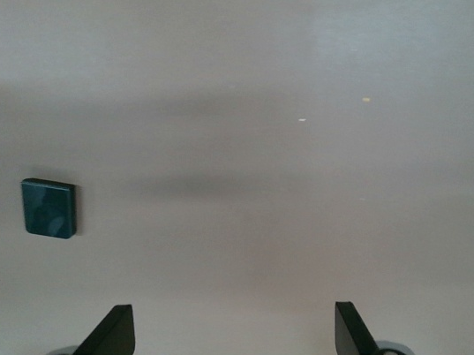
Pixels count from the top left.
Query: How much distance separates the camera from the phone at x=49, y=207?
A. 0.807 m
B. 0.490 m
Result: B
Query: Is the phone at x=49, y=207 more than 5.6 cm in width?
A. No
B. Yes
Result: B
